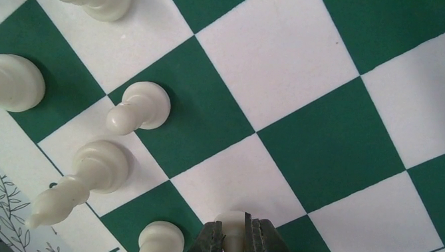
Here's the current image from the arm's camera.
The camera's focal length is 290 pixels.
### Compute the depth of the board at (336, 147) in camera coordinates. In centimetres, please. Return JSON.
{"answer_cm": 9}

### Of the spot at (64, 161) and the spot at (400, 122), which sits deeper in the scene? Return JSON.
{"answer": "spot at (64, 161)"}

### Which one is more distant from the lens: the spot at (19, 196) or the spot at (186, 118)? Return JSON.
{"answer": "spot at (19, 196)"}

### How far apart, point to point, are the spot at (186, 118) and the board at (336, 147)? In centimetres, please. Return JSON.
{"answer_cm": 5}

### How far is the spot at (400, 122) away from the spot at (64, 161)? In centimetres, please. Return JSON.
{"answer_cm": 12}

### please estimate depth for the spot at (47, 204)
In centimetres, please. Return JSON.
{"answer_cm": 8}

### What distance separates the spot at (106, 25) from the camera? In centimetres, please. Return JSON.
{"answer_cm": 9}

